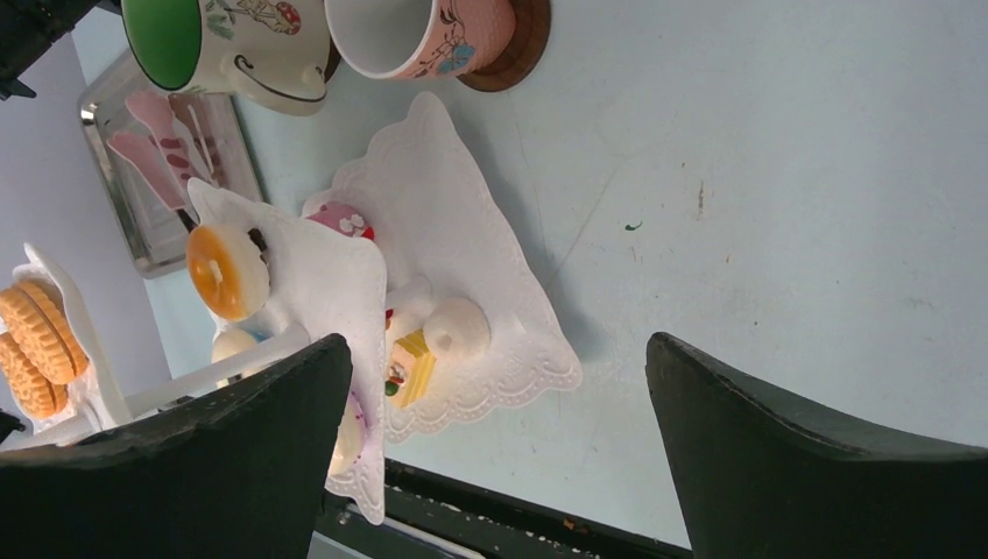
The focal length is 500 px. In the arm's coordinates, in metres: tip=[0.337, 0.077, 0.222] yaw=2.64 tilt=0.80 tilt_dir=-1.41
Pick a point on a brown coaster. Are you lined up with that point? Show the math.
Brown coaster: pixel (502, 75)
Spot straight below the gripper: (675, 227)
Error right in the picture ≈ -0.123 m
Error up in the picture ≈ 0.099 m
Picture right, in the arm's axes = (cos(yaw), sin(yaw)) = (cos(2.64), sin(2.64)) = (-0.877, 0.481)
Picture up, in the arm's axes = (-sin(yaw), cos(yaw)) = (-0.481, -0.877)
Move = error right × picture right + error up × picture up = -0.123 × (-0.877, 0.481) + 0.099 × (-0.481, -0.877) = (0.060, -0.146) m
Target = tip + move = (0.337, 0.077) + (0.060, -0.146) = (0.397, -0.069) m
Length of the move = √(0.060² + (-0.146)²) = 0.158 m
Lined up (within 0.02 m)? 0.158 ≥ 0.02, so no
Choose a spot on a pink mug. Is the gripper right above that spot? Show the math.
Pink mug: pixel (440, 37)
Spot straight below the gripper: (675, 227)
Error right in the picture ≈ -0.103 m
Error up in the picture ≈ 0.109 m
Picture right, in the arm's axes = (cos(yaw), sin(yaw)) = (cos(2.64), sin(2.64)) = (-0.877, 0.481)
Picture up, in the arm's axes = (-sin(yaw), cos(yaw)) = (-0.481, -0.877)
Move = error right × picture right + error up × picture up = -0.103 × (-0.877, 0.481) + 0.109 × (-0.481, -0.877) = (0.038, -0.145) m
Target = tip + move = (0.337, 0.077) + (0.038, -0.145) = (0.375, -0.068) m
Length of the move = √(0.038² + (-0.145)²) = 0.150 m
Lined up (within 0.02 m)? 0.150 ≥ 0.02, so no
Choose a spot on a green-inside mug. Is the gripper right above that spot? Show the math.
Green-inside mug: pixel (245, 47)
Spot straight below the gripper: (675, 227)
Error right in the picture ≈ -0.283 m
Error up in the picture ≈ 0.122 m
Picture right, in the arm's axes = (cos(yaw), sin(yaw)) = (cos(2.64), sin(2.64)) = (-0.877, 0.481)
Picture up, in the arm's axes = (-sin(yaw), cos(yaw)) = (-0.481, -0.877)
Move = error right × picture right + error up × picture up = -0.283 × (-0.877, 0.481) + 0.122 × (-0.481, -0.877) = (0.190, -0.243) m
Target = tip + move = (0.337, 0.077) + (0.190, -0.243) = (0.527, -0.166) m
Length of the move = √(0.190² + (-0.243)²) = 0.308 m
Lined up (within 0.02 m)? 0.308 ≥ 0.02, so no
